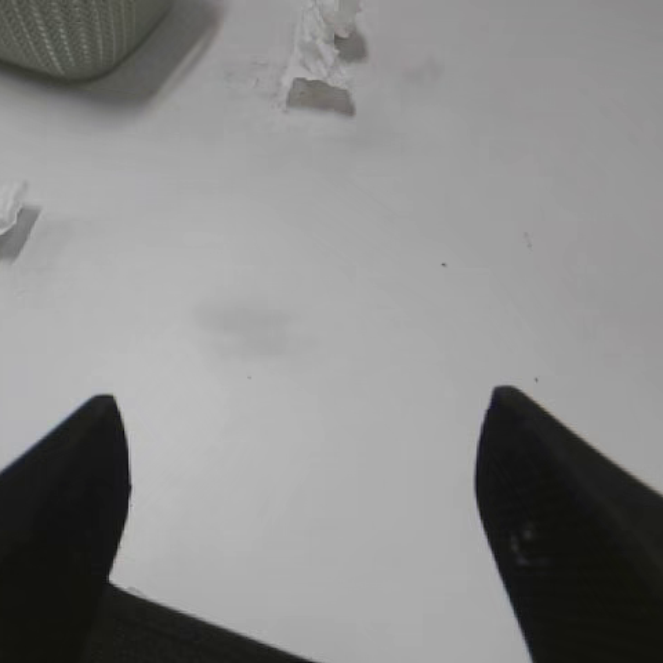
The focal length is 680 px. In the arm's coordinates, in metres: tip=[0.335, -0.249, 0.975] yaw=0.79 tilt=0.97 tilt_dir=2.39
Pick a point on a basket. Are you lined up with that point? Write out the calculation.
Basket: at (73, 40)
Spot straight below the gripper: (326, 602)
Error right in the image ≈ -0.138 m
Error up in the image ≈ 0.304 m
Image right, in the arm's axes = (cos(yaw), sin(yaw)) = (cos(0.79), sin(0.79)) = (0.704, 0.710)
Image up, in the arm's axes = (-sin(yaw), cos(yaw)) = (-0.710, 0.704)
Move = error right × image right + error up × image up = -0.138 × (0.704, 0.710) + 0.304 × (-0.710, 0.704) = (-0.313, 0.116) m
New position = tip + move = (0.335, -0.249) + (-0.313, 0.116) = (0.022, -0.133) m
Length of the move = √((-0.313)² + 0.116²) = 0.334 m
Lined up (within 0.02 m)? 0.334 ≥ 0.02, so no
